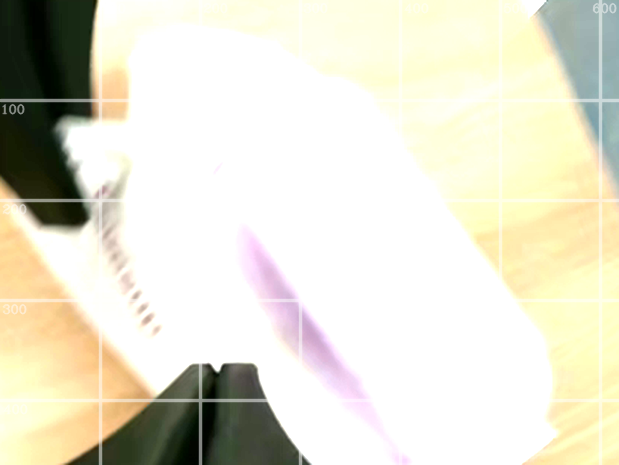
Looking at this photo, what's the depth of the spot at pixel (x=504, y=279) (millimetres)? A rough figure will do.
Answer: 295mm
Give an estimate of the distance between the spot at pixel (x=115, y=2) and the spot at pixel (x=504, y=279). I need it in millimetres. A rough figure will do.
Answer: 232mm
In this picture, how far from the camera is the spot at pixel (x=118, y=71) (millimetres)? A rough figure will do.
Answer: 265mm
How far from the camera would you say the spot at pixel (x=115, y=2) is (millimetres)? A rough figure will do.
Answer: 273mm
